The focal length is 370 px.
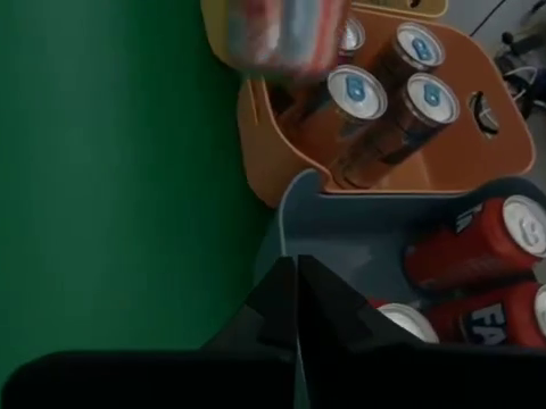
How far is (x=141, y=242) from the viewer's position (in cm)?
31.8

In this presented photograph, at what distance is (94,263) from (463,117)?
1.399 feet

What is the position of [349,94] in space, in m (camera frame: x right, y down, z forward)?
(0.059, -0.086, 0.292)

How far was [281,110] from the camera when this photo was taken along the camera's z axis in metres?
0.35

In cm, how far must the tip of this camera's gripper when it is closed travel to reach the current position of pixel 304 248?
26.2

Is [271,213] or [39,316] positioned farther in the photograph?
[271,213]

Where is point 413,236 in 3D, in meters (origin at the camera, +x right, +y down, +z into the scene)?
(0.154, 0.036, 0.414)

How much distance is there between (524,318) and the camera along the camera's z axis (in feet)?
0.92

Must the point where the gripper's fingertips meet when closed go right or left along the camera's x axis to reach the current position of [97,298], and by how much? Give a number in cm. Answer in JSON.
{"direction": "left", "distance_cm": 14.6}

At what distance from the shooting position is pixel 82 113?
0.35 m

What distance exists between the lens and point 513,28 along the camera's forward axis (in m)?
2.92

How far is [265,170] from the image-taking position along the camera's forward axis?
33.1 centimetres

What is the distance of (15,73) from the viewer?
34.1 cm

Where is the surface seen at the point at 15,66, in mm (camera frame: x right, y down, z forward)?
(-253, -136, 344)

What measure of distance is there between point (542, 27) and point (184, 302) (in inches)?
153.35

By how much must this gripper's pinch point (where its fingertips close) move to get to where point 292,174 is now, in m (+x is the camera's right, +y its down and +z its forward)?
(0.012, -0.043, 0.189)

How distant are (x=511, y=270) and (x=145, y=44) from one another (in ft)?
1.41

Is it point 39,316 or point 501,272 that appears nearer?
point 39,316

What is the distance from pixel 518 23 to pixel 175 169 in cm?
359.3

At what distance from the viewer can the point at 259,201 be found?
1.232 ft

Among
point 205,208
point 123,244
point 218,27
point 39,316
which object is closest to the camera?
point 39,316

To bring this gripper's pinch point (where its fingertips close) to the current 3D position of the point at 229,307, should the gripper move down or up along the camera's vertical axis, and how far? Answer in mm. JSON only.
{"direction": "down", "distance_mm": 71}

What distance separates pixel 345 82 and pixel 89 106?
24.6 cm

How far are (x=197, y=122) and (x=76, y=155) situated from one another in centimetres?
12.5

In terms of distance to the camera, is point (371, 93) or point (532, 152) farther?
point (532, 152)

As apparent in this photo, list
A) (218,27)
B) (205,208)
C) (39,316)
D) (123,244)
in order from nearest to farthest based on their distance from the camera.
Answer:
(39,316), (123,244), (205,208), (218,27)

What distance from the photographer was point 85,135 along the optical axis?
340 millimetres
